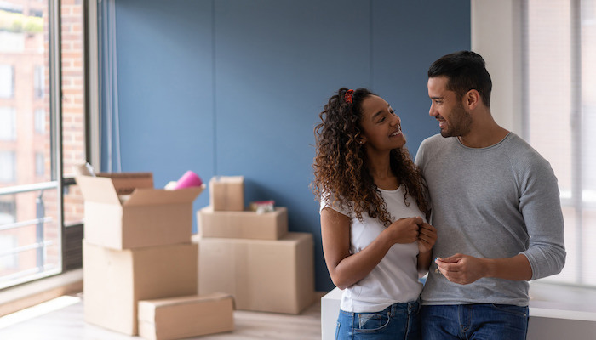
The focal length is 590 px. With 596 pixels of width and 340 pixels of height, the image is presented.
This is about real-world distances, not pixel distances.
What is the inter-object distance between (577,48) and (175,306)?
2968mm

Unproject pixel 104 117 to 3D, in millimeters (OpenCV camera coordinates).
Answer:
(-1637, -443, 4969)

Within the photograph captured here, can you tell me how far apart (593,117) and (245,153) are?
7.99 ft

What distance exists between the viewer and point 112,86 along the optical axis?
4938mm

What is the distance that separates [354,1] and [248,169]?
148 centimetres

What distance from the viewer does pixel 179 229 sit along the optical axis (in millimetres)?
3775

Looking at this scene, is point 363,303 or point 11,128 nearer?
point 363,303

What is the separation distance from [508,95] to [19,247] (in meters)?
3.70

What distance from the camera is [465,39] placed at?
12.8 feet

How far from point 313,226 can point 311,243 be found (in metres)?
0.14

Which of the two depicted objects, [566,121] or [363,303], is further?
[566,121]

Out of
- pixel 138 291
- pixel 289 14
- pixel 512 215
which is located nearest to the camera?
pixel 512 215

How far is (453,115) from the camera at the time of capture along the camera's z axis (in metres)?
1.65

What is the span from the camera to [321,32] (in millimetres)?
4316

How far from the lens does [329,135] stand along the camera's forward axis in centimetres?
175

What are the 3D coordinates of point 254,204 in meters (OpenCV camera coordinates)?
(-0.33, 0.26, 4.36)

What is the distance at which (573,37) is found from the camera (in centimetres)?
372

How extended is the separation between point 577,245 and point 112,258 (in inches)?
117

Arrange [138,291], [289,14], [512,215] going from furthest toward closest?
1. [289,14]
2. [138,291]
3. [512,215]

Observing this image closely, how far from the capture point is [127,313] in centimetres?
358

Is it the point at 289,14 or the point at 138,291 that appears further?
the point at 289,14

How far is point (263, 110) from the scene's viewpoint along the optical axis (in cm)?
450

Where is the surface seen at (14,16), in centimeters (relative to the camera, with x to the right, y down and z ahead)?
(-210, -114, 435)
